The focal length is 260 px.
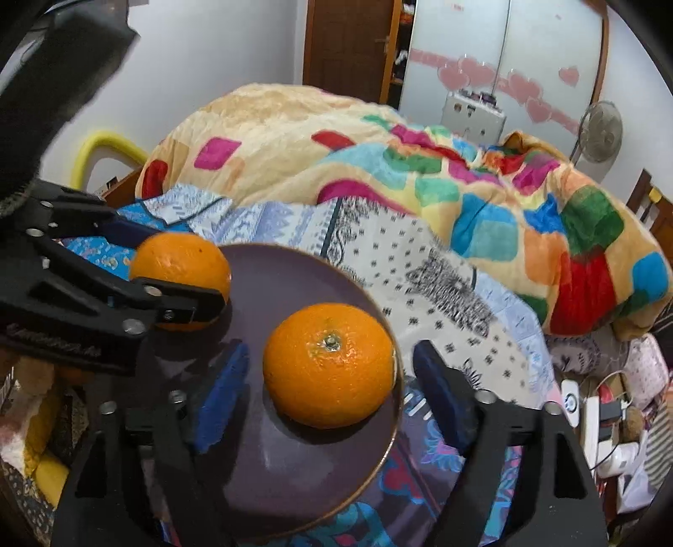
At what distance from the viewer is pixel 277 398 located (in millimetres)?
107

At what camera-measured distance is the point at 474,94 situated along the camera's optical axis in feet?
3.524

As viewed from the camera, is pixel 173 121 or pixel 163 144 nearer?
pixel 163 144

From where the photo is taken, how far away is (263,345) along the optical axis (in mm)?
152

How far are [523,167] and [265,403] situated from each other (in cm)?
82.7

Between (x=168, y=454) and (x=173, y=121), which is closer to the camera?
(x=168, y=454)

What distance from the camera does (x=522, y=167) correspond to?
1.813 feet

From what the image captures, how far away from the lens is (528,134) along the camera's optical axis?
1.176 meters

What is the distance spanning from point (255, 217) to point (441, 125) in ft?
4.700

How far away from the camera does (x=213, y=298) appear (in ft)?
0.397

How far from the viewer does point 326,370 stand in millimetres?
100

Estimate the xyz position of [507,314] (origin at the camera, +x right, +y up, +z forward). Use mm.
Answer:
(249, -49, 299)

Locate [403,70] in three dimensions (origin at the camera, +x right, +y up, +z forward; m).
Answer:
(0.513, 1.433, 1.308)

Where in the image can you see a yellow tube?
(100, 142)

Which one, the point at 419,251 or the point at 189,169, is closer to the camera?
the point at 419,251

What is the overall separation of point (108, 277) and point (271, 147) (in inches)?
16.37

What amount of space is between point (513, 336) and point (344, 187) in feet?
1.031

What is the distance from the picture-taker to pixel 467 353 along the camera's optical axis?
0.503ft
